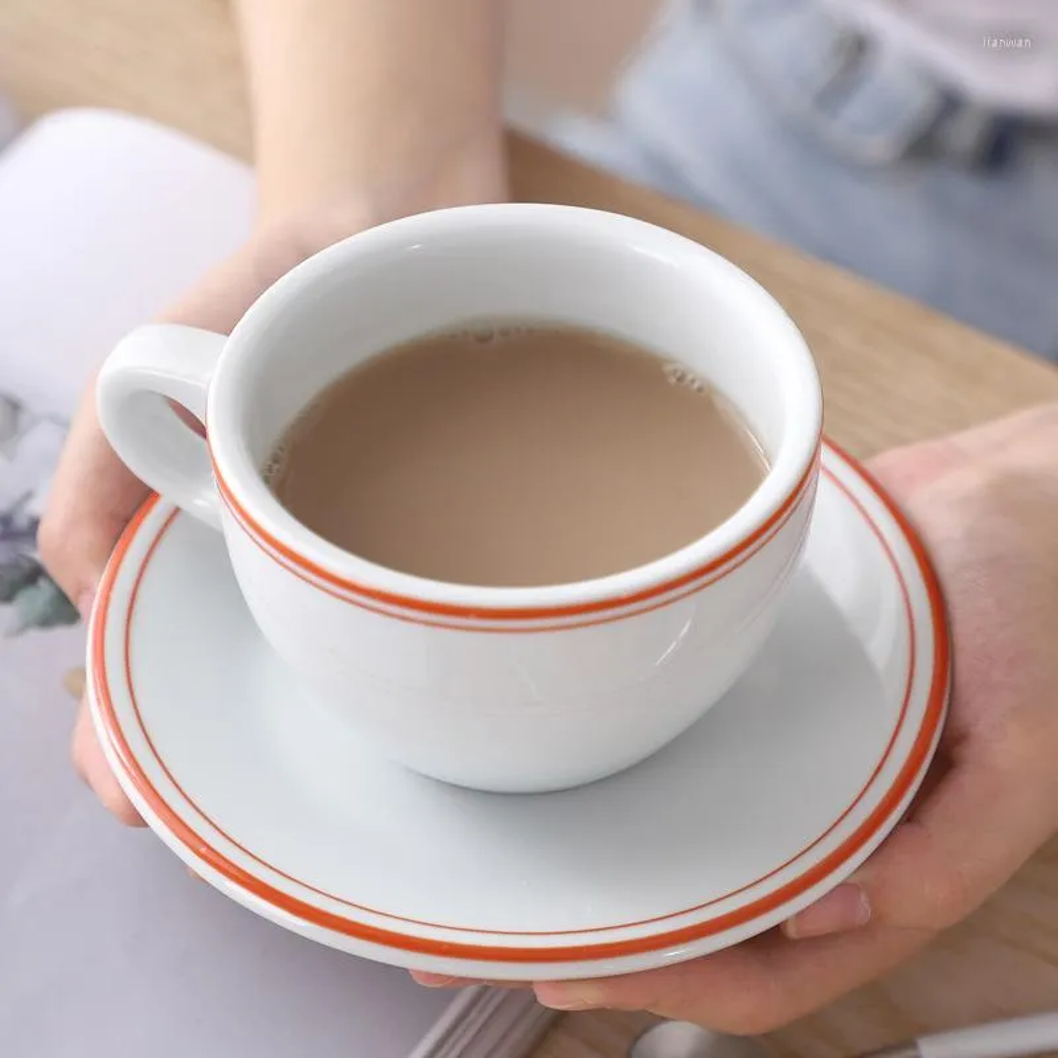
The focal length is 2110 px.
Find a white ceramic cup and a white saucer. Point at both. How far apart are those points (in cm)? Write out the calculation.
White ceramic cup: at (447, 634), depth ≈ 30.9 cm
White saucer: at (527, 851), depth ≈ 34.5 cm
Offset in the image plane ≈ 3.9 cm
Depth offset = 34.5 - 30.9 = 3.6 cm
Distance = √(offset in the image plane² + depth offset²) = √(3.9² + 3.6²) = 5.3 cm
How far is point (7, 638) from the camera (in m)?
0.416
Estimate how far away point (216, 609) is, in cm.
37.8
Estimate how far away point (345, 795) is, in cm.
35.4
